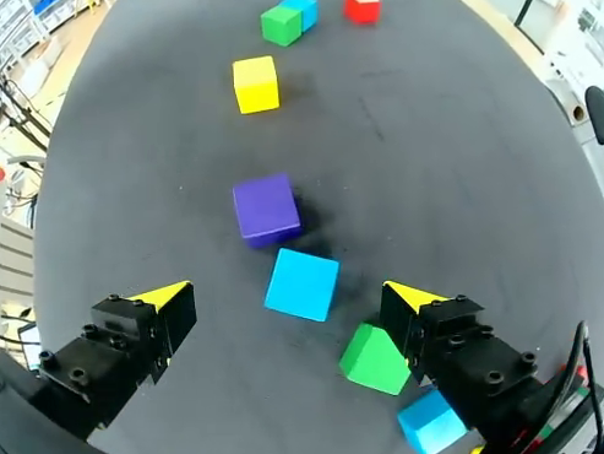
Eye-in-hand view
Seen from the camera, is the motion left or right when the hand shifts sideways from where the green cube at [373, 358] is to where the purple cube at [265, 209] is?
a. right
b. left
b. left
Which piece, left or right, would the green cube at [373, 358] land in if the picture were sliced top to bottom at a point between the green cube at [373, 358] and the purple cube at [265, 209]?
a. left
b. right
b. right
